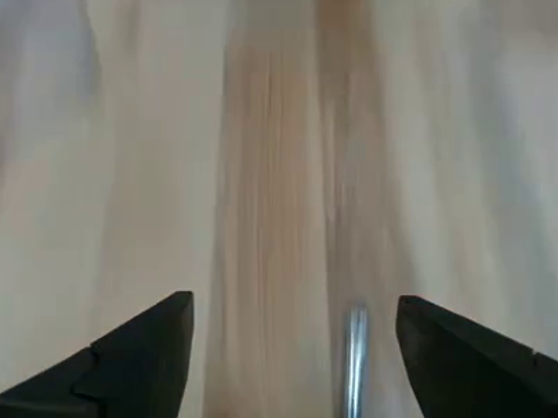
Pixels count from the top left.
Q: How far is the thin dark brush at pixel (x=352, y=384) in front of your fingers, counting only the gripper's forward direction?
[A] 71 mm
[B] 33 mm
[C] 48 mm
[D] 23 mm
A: B
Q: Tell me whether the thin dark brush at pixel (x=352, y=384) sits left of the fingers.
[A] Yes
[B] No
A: B
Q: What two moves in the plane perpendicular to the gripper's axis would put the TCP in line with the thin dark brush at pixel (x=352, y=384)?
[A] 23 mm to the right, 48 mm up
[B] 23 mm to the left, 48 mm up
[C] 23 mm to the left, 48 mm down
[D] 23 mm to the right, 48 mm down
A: D
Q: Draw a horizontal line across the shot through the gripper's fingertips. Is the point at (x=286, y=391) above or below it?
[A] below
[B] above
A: A
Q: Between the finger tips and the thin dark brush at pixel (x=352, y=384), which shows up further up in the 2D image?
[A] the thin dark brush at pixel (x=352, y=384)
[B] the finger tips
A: B
